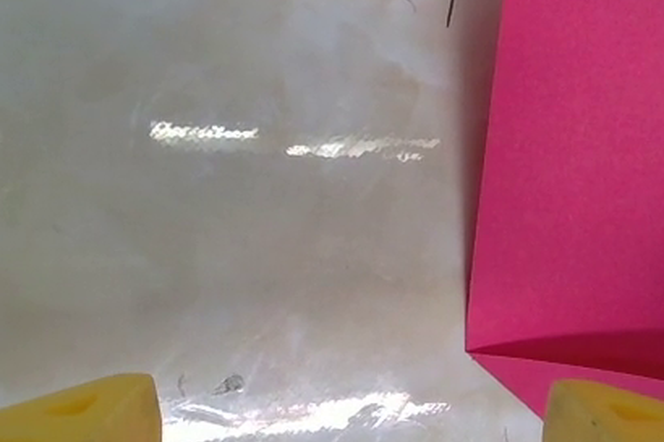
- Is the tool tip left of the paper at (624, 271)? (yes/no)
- yes
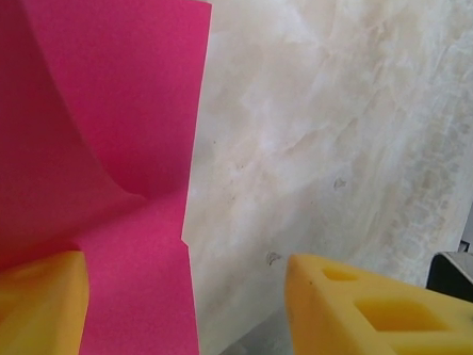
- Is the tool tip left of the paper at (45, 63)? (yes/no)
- no
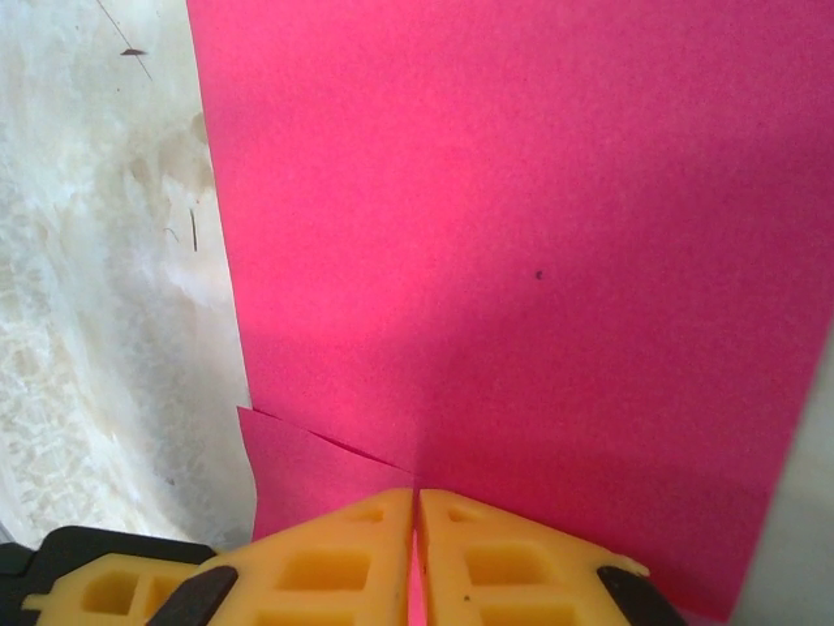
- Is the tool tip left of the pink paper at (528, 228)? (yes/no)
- yes
